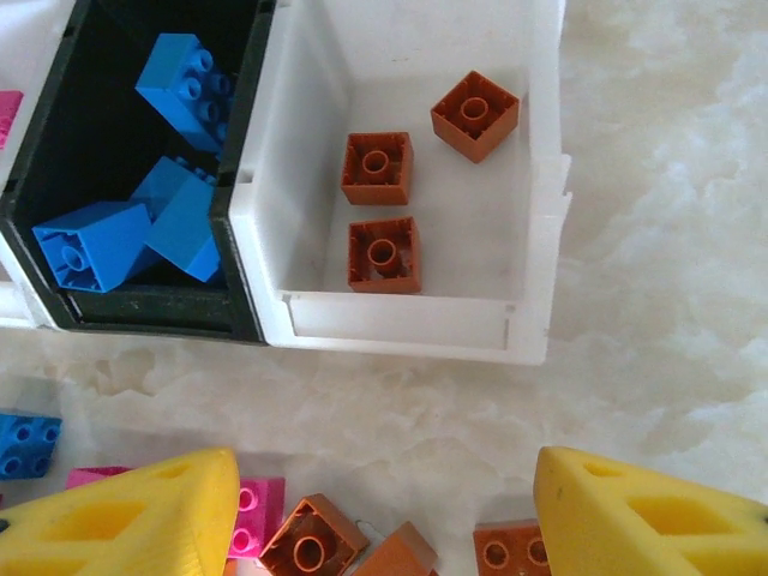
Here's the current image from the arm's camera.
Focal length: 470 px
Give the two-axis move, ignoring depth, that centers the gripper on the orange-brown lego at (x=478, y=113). Needs 4.8 cm to the right and 5.1 cm up to point at the orange-brown lego at (x=478, y=113).
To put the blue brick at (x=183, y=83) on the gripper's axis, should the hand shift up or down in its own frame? In the tool frame, pointing straight at the blue brick at (x=183, y=83) requires the gripper to move up.
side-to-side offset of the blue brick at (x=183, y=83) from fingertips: Looks like 9.0 cm to the left.
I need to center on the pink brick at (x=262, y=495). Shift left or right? Easy: left.
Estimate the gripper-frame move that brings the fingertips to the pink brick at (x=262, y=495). The fingertips will meet the pink brick at (x=262, y=495) after a gripper-frame move of 5.4 cm to the left, 9.6 cm down and 7.8 cm forward.
